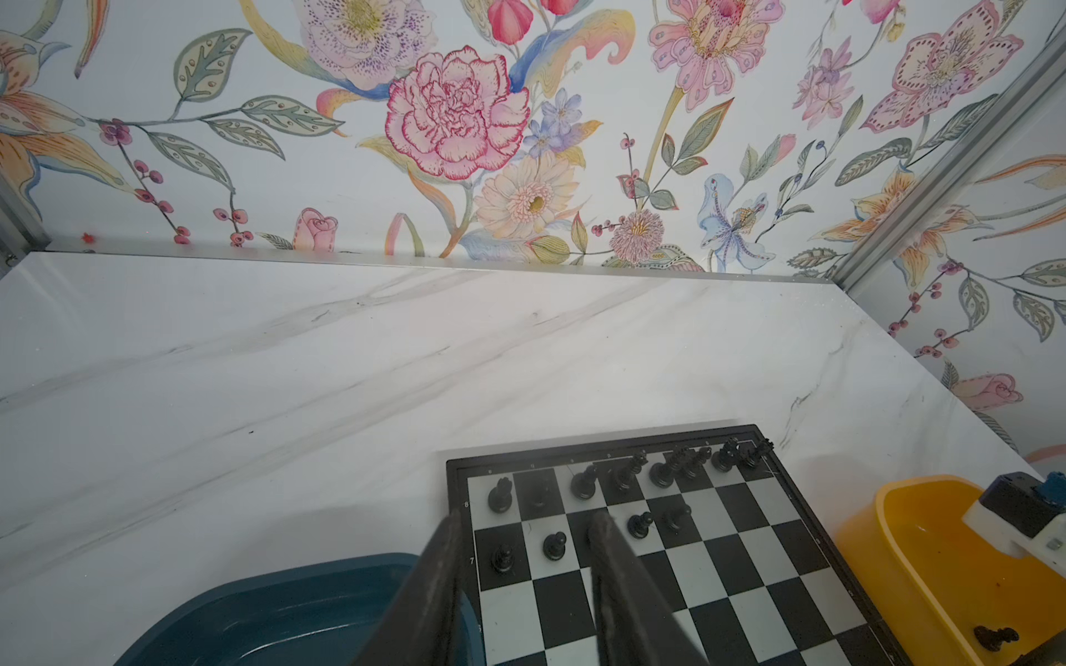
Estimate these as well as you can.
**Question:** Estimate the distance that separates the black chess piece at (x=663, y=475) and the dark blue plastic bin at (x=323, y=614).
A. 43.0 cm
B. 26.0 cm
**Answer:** B. 26.0 cm

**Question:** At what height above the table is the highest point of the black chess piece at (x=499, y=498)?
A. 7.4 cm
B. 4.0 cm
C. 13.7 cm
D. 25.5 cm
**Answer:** B. 4.0 cm

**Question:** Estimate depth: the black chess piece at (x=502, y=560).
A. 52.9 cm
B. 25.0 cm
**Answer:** B. 25.0 cm

